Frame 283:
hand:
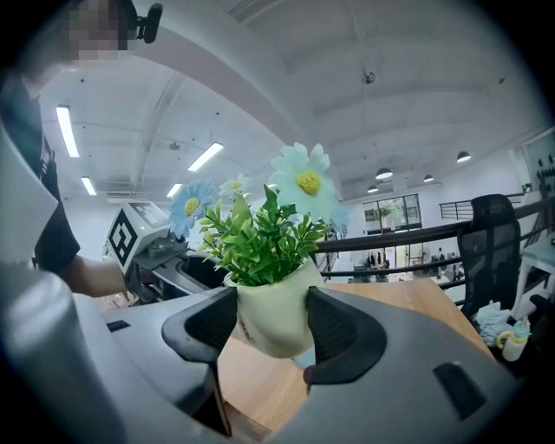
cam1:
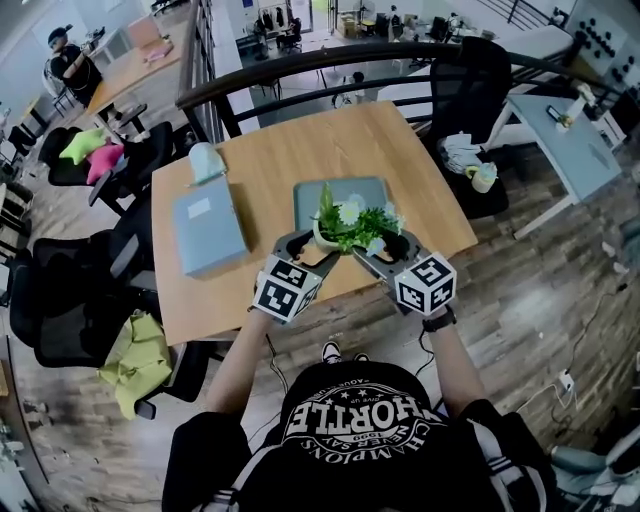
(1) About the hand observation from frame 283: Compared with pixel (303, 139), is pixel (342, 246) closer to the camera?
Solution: yes
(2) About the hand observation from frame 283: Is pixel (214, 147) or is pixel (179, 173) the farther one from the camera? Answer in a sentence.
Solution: Ranking pixel (214, 147) and pixel (179, 173) by depth, the farther comes out as pixel (179, 173).
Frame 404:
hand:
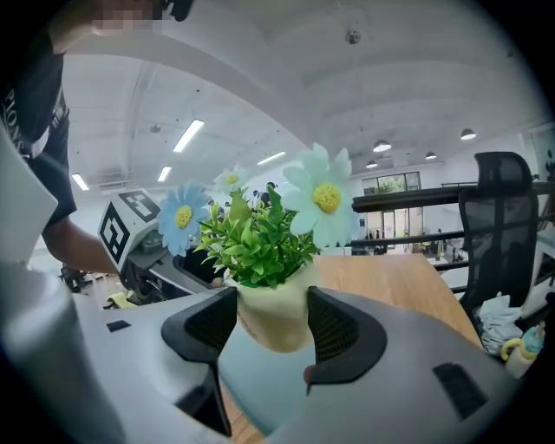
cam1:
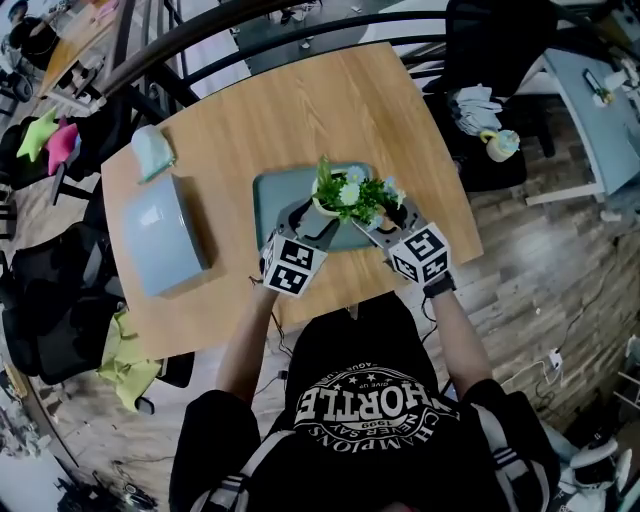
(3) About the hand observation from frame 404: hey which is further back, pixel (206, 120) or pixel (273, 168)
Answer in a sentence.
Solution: Measured from the camera, the farther of pixel (206, 120) and pixel (273, 168) is pixel (273, 168).
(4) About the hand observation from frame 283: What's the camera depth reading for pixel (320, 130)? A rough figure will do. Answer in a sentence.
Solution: Relative to the camera, pixel (320, 130) sits at a depth of 300cm.
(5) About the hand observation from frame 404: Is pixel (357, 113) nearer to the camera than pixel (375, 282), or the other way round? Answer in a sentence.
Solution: Of the two, pixel (375, 282) and pixel (357, 113), the one nearest the camera is pixel (375, 282).
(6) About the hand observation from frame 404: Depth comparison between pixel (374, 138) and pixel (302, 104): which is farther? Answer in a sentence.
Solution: Of the two, pixel (374, 138) and pixel (302, 104), the farther is pixel (374, 138).
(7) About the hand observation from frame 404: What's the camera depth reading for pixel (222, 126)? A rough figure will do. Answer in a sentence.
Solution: Pixel (222, 126) lies at roughly 310cm from the camera.
